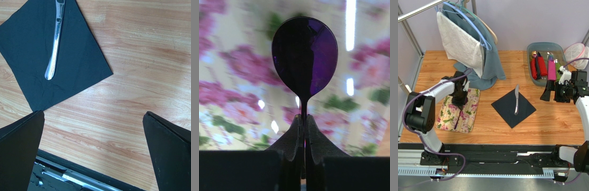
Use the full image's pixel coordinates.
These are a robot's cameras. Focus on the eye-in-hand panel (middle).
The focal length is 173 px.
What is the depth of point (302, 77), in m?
0.121
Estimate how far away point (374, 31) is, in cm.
12.0
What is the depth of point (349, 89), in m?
0.155
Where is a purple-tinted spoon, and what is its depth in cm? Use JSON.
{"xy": [305, 55], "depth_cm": 11.4}
